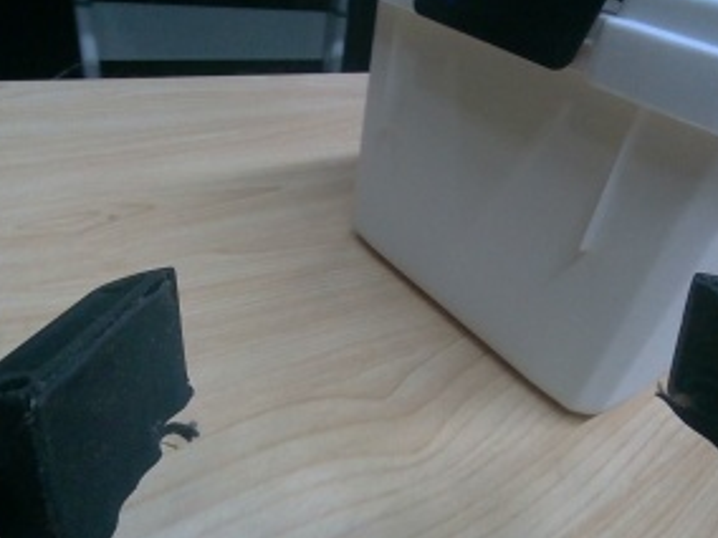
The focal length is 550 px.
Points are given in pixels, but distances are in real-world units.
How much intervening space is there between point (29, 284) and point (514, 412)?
0.665ft

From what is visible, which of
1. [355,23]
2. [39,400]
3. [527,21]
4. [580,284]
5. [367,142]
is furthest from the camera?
[355,23]

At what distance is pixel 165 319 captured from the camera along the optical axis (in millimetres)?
88

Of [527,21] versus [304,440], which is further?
[304,440]

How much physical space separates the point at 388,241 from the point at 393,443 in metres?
0.108

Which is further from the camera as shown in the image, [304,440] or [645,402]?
[645,402]

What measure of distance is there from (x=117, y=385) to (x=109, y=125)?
338 millimetres

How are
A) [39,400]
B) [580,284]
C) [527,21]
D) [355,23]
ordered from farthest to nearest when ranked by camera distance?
[355,23], [580,284], [527,21], [39,400]

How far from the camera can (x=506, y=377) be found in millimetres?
222

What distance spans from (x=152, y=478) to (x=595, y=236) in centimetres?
15.6

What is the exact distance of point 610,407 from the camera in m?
0.206

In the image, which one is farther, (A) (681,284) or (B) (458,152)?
(B) (458,152)

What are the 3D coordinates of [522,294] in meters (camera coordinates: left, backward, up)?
(-0.062, -0.205, -0.010)

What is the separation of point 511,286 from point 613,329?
42mm

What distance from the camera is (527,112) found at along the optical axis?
181 mm

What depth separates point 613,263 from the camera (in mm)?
171

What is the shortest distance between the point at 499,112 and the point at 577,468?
0.128m

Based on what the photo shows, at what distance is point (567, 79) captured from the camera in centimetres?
16.5

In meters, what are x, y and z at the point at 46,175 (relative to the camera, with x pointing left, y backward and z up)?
(0.169, -0.300, 0.051)

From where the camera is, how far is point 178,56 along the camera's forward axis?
1.622 meters

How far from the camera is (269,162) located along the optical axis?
353 millimetres

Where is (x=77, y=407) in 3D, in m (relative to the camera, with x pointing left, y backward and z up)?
(0.034, -0.066, -0.017)

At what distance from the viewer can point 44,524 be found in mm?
62
